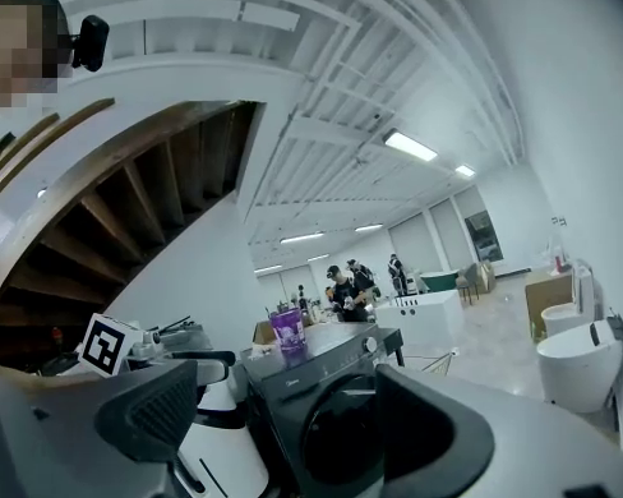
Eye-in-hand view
Depth estimate for the spot at x=201, y=158, please. Answer in centimeters. Just the number.
125
ok so the spot at x=312, y=207 and the spot at x=162, y=279, which one is further away from the camera in this shot
spot at x=312, y=207
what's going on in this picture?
a gripper is facing a dark washing machine with a purple cup on top, in a big white room with a curved wooden staircase on the left, white toilets on the right and some people further back.
how far apart the door seen at x=338, y=439 and the spot at x=328, y=378
Answer in centimeters. Just the number.
30
What's the depth of the door seen at x=338, y=439 in this frame? Answer in centimeters. Just the number.
58
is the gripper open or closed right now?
it's open, with a clear gap between the two dark jaws.
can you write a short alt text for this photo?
fisheye view from a gripper of a bright white room with a wooden staircase, a dark front-loading washer and a few people in the background.
